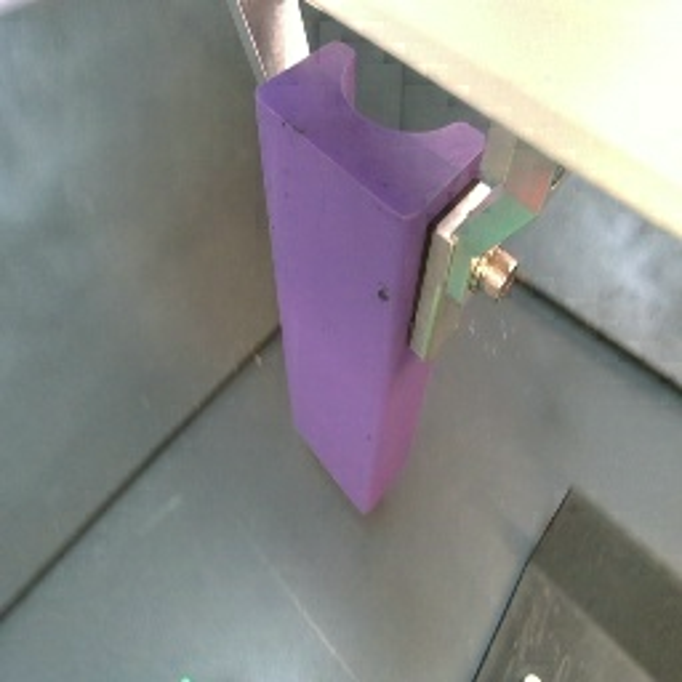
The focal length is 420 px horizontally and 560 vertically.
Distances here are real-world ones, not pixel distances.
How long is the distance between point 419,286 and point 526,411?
0.201 metres

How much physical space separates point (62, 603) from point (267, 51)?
0.828 ft

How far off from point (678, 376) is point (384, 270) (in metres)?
0.276

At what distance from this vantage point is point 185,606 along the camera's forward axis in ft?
0.781

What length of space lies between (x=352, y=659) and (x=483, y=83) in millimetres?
223

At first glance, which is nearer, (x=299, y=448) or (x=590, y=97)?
(x=590, y=97)

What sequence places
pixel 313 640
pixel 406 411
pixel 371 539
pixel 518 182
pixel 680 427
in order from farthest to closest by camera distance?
pixel 680 427 > pixel 371 539 > pixel 313 640 > pixel 406 411 > pixel 518 182

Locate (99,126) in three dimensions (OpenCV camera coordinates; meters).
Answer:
(-0.144, -0.101, 0.256)

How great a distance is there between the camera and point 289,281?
17.1 centimetres

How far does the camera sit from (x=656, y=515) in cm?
25.4

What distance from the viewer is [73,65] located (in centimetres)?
24.8

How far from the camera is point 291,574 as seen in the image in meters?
0.245

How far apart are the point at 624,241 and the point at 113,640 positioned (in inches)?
15.17

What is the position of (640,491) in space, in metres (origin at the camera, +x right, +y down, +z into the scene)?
(0.194, 0.070, 0.261)

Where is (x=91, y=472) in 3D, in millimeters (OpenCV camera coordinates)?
(-149, 60, 255)

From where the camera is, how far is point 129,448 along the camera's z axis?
26.6cm

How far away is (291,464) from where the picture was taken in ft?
0.907

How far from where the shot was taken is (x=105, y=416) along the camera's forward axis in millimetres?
259

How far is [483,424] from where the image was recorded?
0.286 metres

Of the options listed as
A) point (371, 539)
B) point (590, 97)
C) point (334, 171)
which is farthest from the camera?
point (371, 539)

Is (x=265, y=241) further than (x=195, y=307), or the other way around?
(x=265, y=241)

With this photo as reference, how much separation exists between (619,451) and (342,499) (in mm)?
185

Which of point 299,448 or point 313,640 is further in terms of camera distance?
point 299,448
